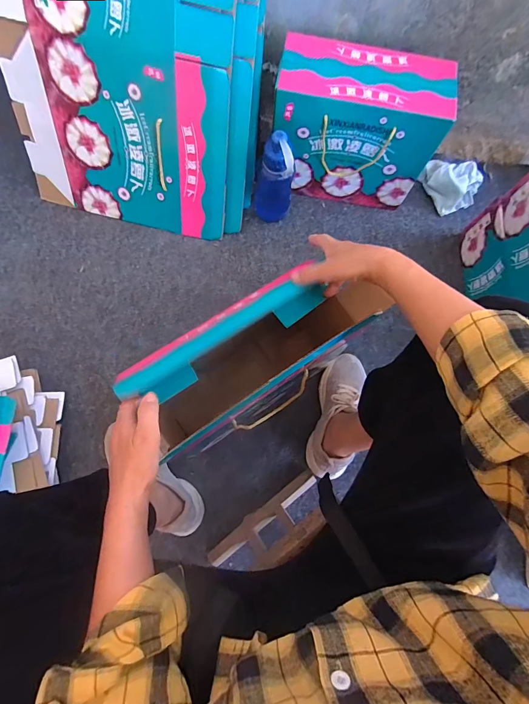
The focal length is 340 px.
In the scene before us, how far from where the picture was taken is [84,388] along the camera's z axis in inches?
29.18

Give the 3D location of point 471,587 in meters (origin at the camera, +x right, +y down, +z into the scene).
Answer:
(0.201, 0.228, 0.333)

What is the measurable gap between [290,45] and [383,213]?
0.418 m

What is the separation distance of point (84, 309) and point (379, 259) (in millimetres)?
672

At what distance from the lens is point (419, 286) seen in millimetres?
340

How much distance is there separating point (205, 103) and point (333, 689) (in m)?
0.795

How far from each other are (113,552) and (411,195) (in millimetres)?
992

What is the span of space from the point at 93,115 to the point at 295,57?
1.339ft

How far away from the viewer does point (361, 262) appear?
386mm

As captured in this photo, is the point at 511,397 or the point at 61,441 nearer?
the point at 511,397

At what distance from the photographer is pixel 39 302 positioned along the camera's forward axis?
780 millimetres

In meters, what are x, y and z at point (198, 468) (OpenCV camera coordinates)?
(-0.136, 0.242, 0.712)

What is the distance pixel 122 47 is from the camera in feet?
1.939

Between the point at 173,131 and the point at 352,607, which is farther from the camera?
the point at 173,131

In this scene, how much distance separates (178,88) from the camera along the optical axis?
0.614 m

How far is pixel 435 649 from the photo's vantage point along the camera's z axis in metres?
0.231

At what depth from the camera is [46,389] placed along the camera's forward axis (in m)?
0.736

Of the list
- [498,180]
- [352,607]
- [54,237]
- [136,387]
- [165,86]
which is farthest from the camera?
[498,180]

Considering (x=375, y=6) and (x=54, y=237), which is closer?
(x=375, y=6)

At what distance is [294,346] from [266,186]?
372 mm

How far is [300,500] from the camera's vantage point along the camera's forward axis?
0.702 metres

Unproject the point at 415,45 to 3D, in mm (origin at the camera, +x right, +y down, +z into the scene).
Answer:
(327, -663, 744)

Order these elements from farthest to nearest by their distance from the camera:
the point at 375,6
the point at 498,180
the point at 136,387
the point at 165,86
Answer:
the point at 498,180 → the point at 375,6 → the point at 165,86 → the point at 136,387
